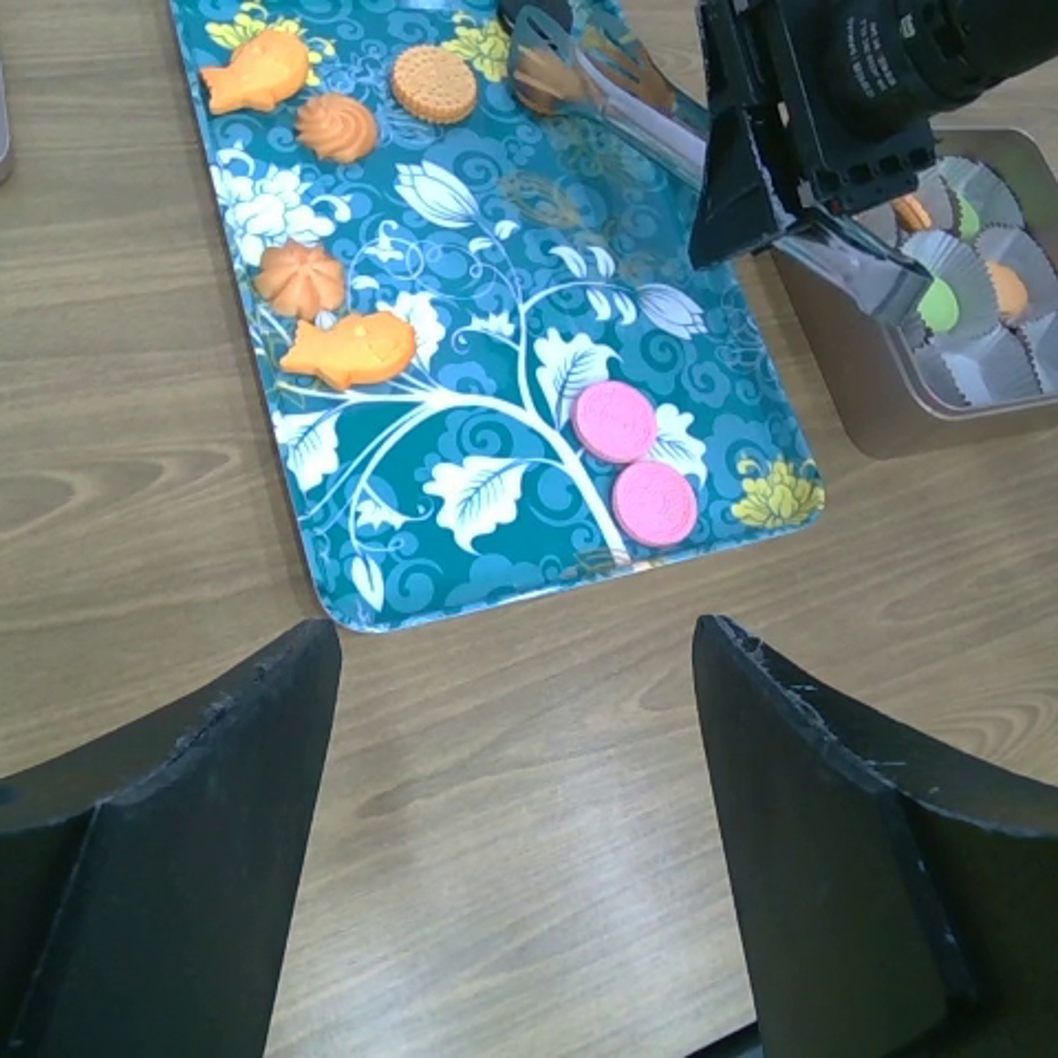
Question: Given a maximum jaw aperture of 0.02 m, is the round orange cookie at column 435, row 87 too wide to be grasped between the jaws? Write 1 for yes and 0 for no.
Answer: 1

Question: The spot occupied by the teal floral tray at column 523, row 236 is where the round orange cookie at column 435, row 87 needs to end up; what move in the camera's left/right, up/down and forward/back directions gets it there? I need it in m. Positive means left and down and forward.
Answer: (-0.047, 0.082, -0.001)

